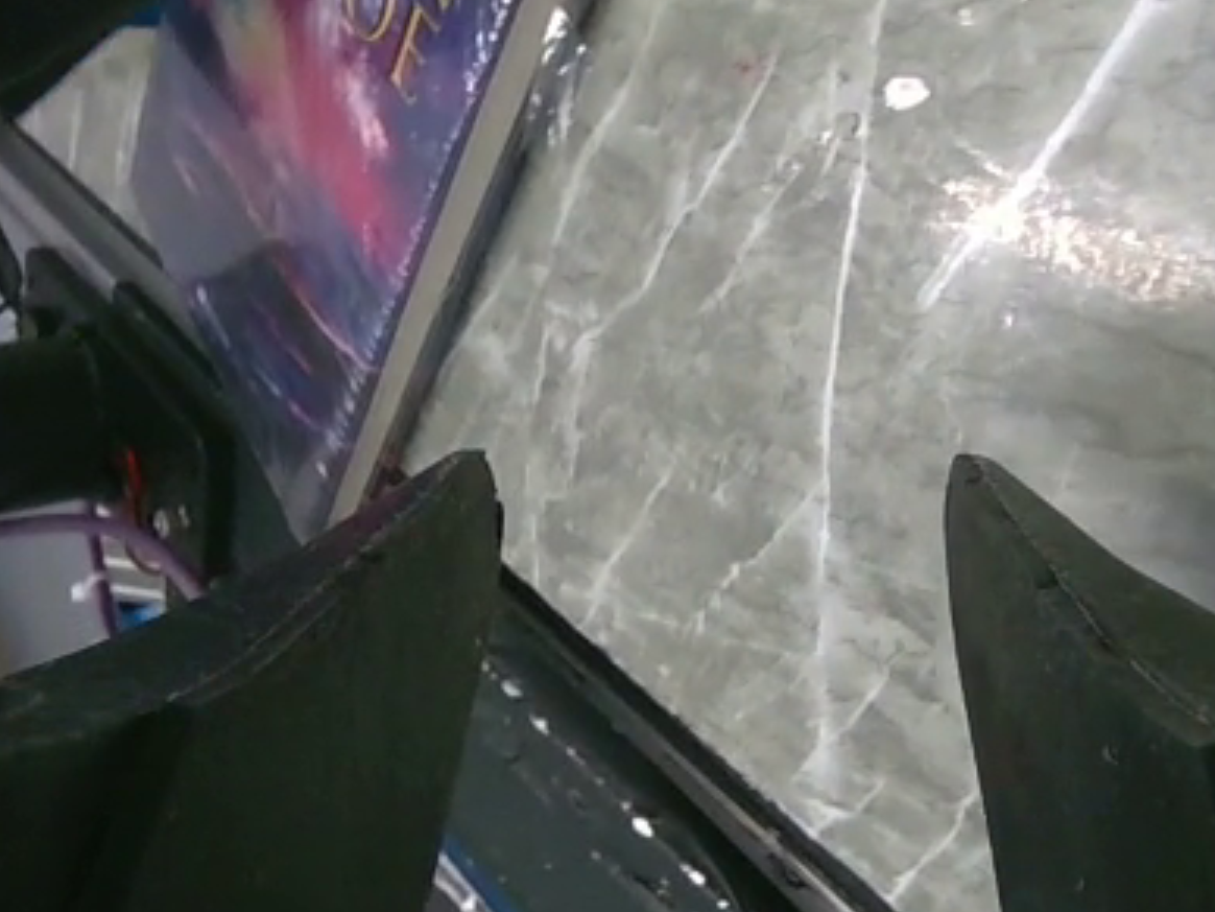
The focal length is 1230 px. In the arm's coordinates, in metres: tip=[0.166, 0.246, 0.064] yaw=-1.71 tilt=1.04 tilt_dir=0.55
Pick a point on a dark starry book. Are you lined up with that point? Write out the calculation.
Dark starry book: pixel (364, 26)
Spot straight below the gripper: (987, 418)
Error right in the image ≈ -0.150 m
Error up in the image ≈ 0.067 m
Image right, in the arm's axes = (cos(yaw), sin(yaw)) = (cos(-1.71), sin(-1.71)) = (-0.139, -0.990)
Image up, in the arm's axes = (-sin(yaw), cos(yaw)) = (0.990, -0.139)
Move = error right * image right + error up * image up = -0.150 * (-0.139, -0.990) + 0.067 * (0.990, -0.139) = (0.087, 0.139) m
New position = tip + move = (0.166, 0.246) + (0.087, 0.139) = (0.253, 0.385) m
Distance to move = sqrt(0.087^2 + 0.139^2) = 0.164 m
Lined up (within 0.02 m)? 0.164 >= 0.02, so no
